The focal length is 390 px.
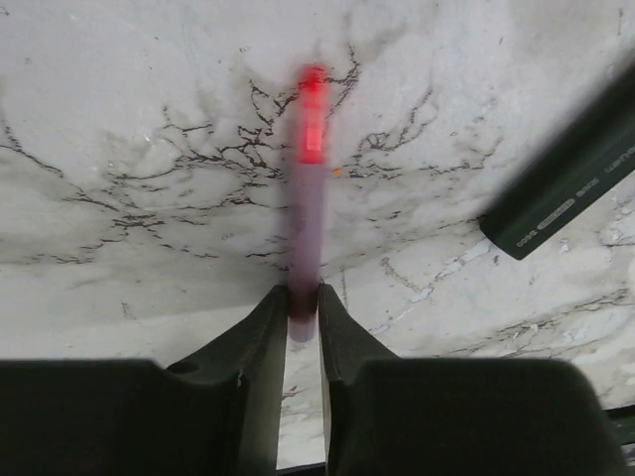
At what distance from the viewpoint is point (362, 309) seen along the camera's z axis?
16.5 centimetres

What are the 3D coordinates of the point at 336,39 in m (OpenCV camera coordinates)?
(0.004, -0.054, 0.103)

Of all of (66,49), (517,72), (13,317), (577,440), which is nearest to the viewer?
(577,440)

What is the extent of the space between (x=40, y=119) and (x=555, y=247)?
187mm

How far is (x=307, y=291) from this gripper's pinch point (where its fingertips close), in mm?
6

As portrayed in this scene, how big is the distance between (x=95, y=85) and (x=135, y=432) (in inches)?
3.80

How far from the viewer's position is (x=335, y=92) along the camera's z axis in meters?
0.111

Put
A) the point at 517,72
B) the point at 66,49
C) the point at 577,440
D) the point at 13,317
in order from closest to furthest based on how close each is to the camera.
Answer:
the point at 577,440 < the point at 66,49 < the point at 517,72 < the point at 13,317

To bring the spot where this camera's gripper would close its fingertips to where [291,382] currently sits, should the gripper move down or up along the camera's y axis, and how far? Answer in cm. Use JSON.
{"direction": "down", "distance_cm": 4.8}

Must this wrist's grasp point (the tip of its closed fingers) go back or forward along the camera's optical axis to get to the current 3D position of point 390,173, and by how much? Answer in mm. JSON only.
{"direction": "back", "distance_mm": 20}

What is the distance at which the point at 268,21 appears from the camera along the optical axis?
0.098 m

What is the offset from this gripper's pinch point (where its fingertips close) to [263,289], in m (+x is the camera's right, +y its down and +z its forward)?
(-0.015, -0.001, 0.000)

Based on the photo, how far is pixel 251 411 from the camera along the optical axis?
0.234 ft

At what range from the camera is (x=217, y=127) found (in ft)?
0.366

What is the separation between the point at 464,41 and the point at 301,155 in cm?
5.6

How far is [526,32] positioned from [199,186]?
106mm

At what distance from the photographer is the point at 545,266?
0.552ft

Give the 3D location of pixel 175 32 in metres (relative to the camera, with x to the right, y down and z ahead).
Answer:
(-0.036, -0.053, 0.096)

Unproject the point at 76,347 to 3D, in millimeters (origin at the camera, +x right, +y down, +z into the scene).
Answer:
(-96, 41, 151)

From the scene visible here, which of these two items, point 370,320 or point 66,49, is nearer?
point 66,49

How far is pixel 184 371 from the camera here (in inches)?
2.77

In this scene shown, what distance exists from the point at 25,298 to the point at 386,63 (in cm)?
14.3

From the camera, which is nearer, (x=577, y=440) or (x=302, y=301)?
(x=577, y=440)

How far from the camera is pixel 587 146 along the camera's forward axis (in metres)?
0.122

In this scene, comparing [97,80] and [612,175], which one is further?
[612,175]

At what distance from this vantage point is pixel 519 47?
11.2 cm

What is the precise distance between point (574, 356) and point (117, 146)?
0.802 ft
